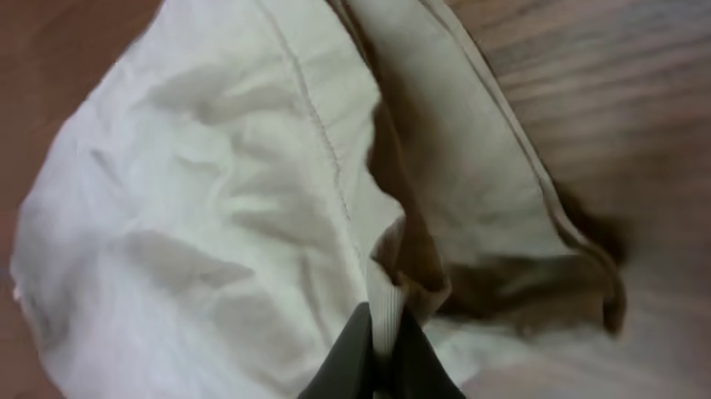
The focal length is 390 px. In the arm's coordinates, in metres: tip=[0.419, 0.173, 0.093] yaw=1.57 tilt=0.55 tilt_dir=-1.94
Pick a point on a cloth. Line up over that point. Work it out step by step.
Cloth: pixel (292, 176)
Spot straight below the gripper: (487, 217)
Gap right in the picture ≈ -0.110 m
Gap up in the picture ≈ 0.007 m
Picture right, in the arm's axes = (cos(yaw), sin(yaw)) = (cos(1.57), sin(1.57)) = (0.001, 1.000)
Picture up, in the arm's axes = (-sin(yaw), cos(yaw)) = (-1.000, 0.001)
Move = gap right × picture right + gap up × picture up = -0.110 × (0.001, 1.000) + 0.007 × (-1.000, 0.001) = (-0.007, -0.110) m
New position = tip + move = (0.419, 0.173) + (-0.007, -0.110) = (0.412, 0.063) m
Length of the move = √((-0.007)² + (-0.110)²) = 0.110 m
Already lined up (within 0.02 m)? 0.110 ≥ 0.02, so no
